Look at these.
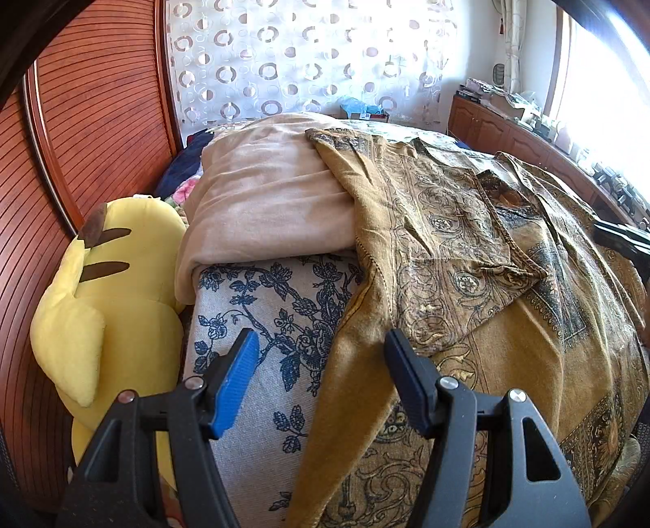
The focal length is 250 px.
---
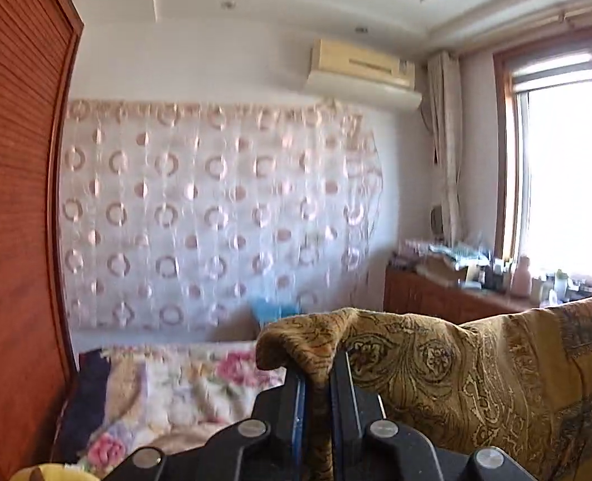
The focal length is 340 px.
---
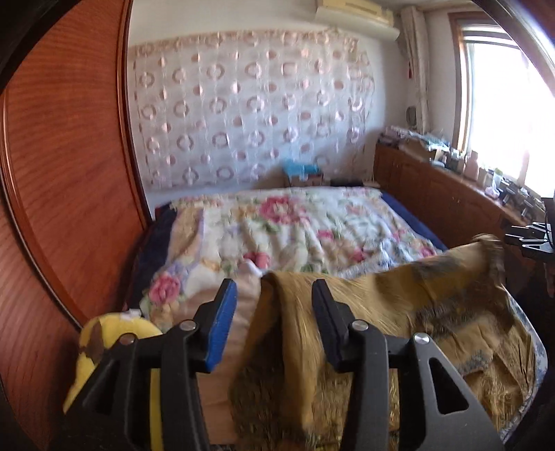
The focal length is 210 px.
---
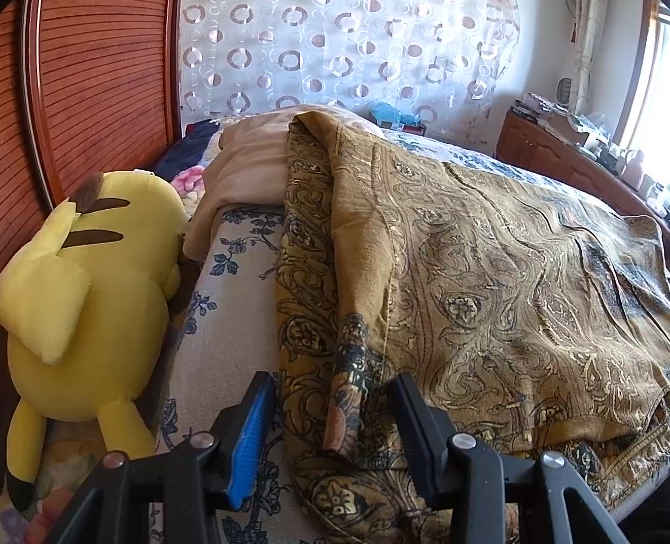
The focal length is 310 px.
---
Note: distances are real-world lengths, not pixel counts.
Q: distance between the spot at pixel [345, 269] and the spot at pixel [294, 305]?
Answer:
Estimated: 1.1 inches.
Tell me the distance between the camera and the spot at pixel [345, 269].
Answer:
Estimated at 5.7 inches.
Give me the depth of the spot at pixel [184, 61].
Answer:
About 59.0 inches from the camera.
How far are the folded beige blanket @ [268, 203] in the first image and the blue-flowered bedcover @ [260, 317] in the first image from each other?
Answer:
Approximately 3.1 inches.
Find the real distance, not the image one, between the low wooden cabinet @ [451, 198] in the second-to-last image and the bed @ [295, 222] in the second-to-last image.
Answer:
About 48.0 inches, straight-line.
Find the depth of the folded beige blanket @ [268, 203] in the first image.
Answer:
It's about 6.6 inches away.
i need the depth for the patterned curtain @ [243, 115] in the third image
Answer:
I'd say 64.1 inches.
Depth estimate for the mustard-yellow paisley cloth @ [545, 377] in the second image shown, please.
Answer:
It's about 5.5 inches away.
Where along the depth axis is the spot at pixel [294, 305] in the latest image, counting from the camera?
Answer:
About 5.6 inches.
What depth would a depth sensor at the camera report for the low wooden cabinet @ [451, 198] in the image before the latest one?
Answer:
Maybe 45.8 inches.
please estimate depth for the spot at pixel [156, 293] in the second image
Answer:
I'd say 80.6 inches.
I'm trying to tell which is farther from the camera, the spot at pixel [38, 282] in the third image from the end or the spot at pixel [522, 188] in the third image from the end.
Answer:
That would be the spot at pixel [522, 188] in the third image from the end.
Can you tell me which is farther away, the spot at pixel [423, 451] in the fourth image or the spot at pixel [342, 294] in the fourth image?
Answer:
I'd go with the spot at pixel [342, 294] in the fourth image.
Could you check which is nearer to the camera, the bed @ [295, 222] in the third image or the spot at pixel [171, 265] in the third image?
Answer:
The spot at pixel [171, 265] in the third image is closer to the camera.
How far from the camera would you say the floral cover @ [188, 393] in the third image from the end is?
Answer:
Somewhere near 43.7 inches.
